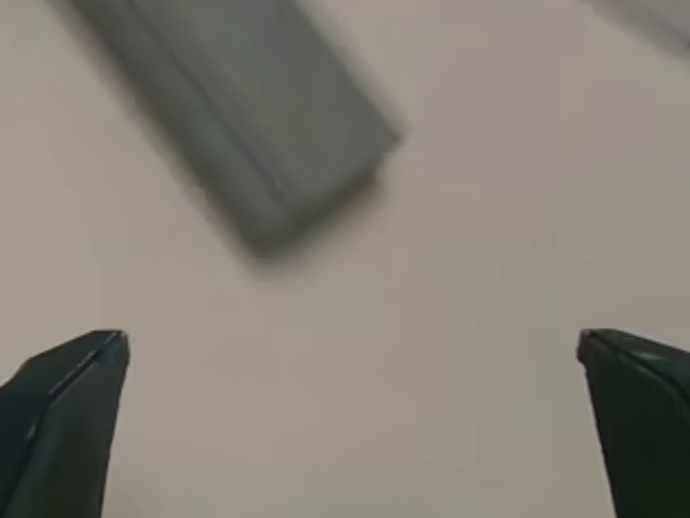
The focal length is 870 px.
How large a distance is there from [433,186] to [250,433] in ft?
0.36

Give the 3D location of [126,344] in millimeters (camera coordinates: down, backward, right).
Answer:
(12, -120, -31)

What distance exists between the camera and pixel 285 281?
0.24 metres

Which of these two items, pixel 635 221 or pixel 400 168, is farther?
pixel 635 221

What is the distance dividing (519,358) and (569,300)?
1.43 inches

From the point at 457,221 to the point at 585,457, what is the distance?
0.280 feet

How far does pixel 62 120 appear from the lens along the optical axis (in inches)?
8.69

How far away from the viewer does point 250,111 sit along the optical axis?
224 millimetres

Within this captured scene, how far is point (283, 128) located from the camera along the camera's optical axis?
0.23 m

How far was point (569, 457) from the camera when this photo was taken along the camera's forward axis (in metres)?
0.28

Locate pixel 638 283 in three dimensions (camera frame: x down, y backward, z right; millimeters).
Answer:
(9, -328, 107)

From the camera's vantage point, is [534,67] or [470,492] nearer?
[470,492]

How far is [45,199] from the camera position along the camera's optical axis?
21.0 cm

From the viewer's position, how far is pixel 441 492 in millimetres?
244

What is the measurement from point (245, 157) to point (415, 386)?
82mm

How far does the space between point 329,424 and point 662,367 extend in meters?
0.13

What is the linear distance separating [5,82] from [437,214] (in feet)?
0.45

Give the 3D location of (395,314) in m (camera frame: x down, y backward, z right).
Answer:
(0.016, -0.259, 0.015)

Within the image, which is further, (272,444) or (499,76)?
(499,76)

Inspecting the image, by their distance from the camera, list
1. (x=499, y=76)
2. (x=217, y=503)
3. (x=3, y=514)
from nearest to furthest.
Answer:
(x=3, y=514)
(x=217, y=503)
(x=499, y=76)

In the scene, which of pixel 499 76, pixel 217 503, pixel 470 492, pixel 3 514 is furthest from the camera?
pixel 499 76

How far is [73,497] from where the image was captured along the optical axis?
99mm

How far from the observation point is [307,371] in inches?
9.22
